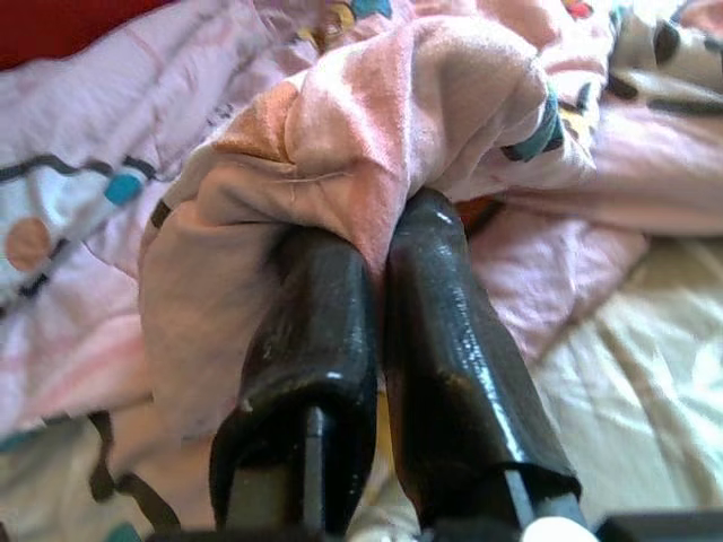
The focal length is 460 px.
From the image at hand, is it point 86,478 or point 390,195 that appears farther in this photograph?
point 86,478

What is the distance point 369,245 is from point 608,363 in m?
0.243

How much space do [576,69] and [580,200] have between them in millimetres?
85

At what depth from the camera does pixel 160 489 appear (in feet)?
0.689

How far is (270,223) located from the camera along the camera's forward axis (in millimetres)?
88

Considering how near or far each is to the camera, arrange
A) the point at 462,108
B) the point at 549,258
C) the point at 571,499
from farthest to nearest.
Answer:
1. the point at 549,258
2. the point at 462,108
3. the point at 571,499

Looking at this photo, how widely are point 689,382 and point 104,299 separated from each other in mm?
353

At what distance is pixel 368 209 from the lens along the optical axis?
7.3cm

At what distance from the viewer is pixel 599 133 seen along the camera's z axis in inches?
10.63

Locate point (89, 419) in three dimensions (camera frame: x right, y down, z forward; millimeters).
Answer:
(-131, 76, 226)

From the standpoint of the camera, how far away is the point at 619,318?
0.899 feet

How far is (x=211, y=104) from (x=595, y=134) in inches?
12.55

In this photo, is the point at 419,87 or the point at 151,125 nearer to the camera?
the point at 419,87

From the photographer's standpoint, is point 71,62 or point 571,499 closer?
point 571,499

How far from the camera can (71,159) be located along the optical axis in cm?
32.7

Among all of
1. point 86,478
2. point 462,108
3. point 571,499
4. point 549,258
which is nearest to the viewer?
point 571,499

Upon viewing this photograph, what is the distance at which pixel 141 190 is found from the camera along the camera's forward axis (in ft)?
1.150

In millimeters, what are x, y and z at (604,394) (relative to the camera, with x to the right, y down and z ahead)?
(139, 71, 249)

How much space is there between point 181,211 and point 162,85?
1.171 feet

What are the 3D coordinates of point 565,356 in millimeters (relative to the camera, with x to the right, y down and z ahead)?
(123, 52, 264)

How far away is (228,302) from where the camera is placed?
10.5 cm

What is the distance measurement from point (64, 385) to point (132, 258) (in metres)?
0.109

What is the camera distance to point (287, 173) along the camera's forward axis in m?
0.081
